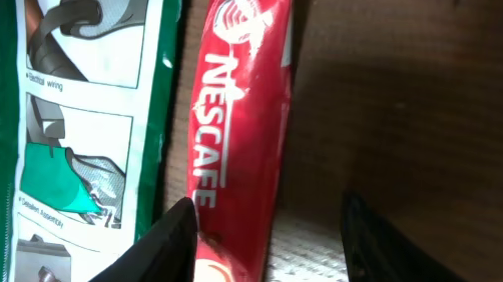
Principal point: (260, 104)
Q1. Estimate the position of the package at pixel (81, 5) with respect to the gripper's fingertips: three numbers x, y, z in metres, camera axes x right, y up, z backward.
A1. (-0.058, 0.067, -0.011)

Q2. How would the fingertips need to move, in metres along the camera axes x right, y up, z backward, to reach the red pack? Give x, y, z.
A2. (-0.005, 0.042, 0.002)

